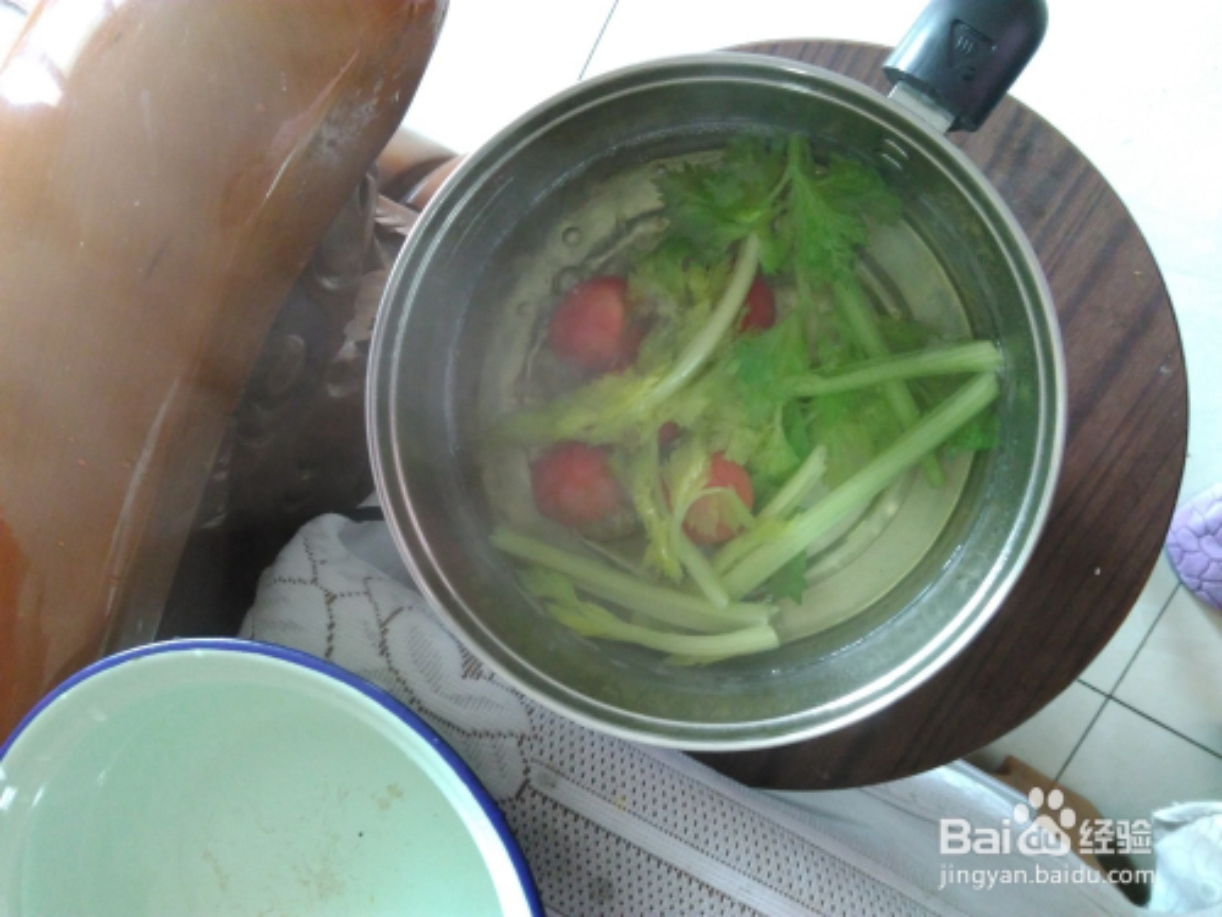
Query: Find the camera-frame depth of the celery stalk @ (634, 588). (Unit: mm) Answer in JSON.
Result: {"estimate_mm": 331}
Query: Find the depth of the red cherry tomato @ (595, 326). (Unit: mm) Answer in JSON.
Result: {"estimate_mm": 338}
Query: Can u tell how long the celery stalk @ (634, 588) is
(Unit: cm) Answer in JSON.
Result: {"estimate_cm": 8.2}
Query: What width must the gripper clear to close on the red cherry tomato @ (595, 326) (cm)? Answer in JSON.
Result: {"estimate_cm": 2.6}
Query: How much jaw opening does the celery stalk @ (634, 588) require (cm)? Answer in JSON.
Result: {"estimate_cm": 0.9}
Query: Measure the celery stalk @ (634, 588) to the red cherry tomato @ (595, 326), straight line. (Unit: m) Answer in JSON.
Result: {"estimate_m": 0.078}
